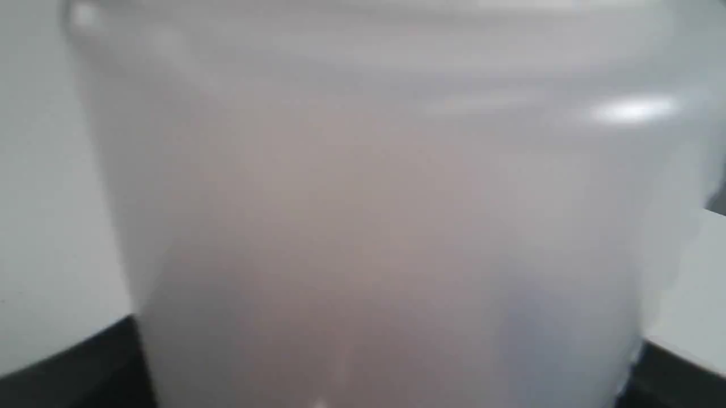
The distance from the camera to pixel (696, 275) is 31.6 centimeters.
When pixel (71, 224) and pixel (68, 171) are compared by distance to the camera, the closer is pixel (71, 224).
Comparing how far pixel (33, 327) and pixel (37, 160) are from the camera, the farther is pixel (37, 160).
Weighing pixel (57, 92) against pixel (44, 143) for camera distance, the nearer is pixel (44, 143).
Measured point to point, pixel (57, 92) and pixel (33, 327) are 24.5 centimeters apart.
